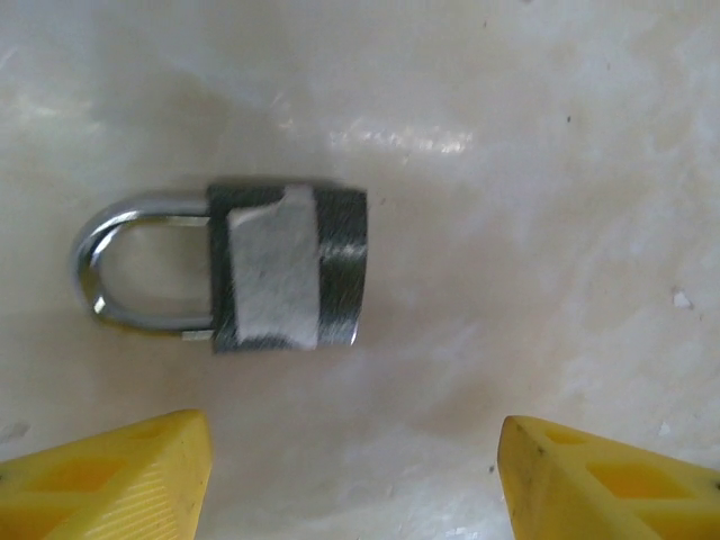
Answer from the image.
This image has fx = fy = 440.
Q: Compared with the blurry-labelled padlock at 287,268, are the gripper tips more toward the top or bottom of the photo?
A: bottom
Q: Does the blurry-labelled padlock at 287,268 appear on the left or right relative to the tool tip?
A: left
